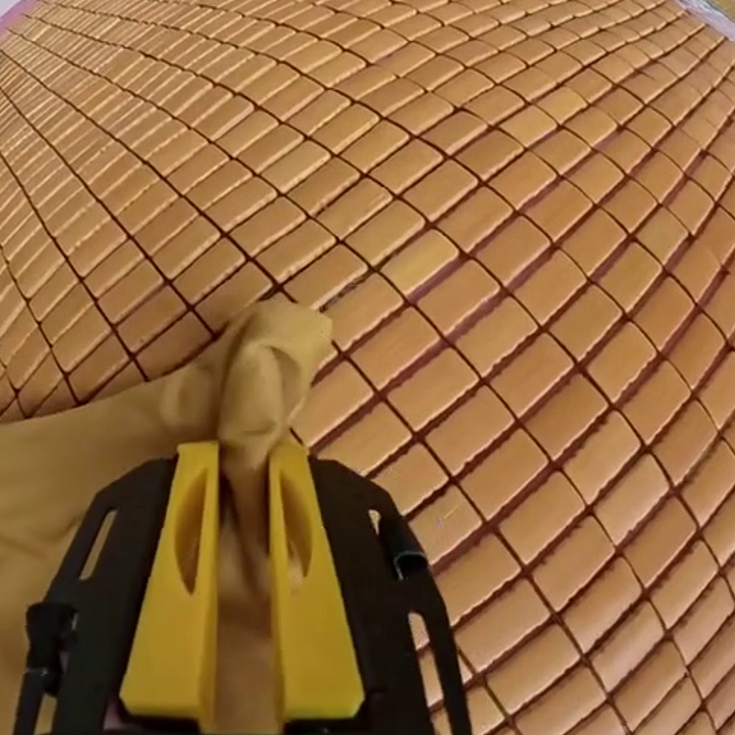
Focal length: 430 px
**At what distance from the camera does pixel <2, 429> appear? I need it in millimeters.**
191

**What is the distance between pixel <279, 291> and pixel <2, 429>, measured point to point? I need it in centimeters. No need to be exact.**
19

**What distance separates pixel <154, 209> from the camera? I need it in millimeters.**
252

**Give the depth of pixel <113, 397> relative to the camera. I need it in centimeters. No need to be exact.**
19

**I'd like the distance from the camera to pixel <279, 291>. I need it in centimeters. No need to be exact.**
22

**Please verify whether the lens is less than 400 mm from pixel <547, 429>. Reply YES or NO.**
YES

